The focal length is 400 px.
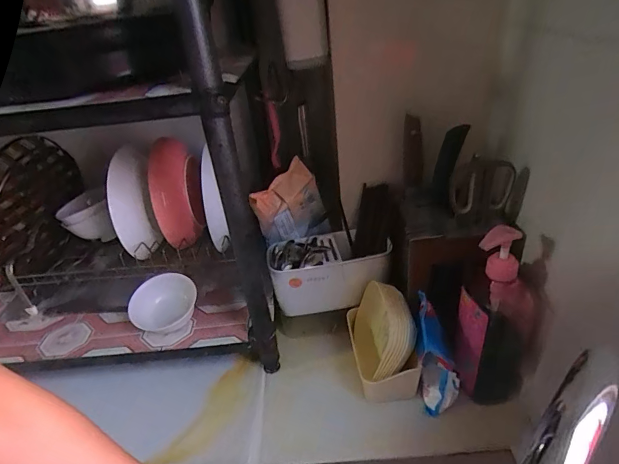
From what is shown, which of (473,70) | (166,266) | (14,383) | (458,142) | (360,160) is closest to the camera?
(14,383)

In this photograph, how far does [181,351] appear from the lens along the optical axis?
622 mm

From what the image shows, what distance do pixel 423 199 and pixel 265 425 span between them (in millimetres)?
427

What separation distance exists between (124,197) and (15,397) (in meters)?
0.396

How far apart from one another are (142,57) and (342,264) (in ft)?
1.289

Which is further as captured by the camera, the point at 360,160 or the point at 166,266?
the point at 360,160

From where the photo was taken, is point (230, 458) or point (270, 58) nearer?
point (230, 458)

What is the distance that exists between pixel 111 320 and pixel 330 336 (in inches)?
15.30

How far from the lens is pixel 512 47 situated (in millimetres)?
630

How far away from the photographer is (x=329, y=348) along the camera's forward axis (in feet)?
2.314

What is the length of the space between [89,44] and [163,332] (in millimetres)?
420

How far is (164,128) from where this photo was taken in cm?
75.8

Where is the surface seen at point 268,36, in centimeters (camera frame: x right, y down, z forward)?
(-6.5, -30.7, 63.5)

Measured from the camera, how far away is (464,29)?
2.228ft

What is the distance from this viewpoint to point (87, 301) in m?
0.783

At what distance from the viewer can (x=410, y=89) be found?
1018mm

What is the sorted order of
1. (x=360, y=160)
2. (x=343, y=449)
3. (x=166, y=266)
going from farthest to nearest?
(x=360, y=160)
(x=166, y=266)
(x=343, y=449)

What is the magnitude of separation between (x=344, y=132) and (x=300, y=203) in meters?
0.671

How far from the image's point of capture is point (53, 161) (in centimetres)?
79.5

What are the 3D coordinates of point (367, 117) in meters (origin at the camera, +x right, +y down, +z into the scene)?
(0.166, -0.330, 1.152)

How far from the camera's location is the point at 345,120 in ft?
4.034

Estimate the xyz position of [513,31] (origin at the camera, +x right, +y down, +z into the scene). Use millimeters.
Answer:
(291, -286, 579)

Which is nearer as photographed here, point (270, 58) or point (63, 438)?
point (63, 438)
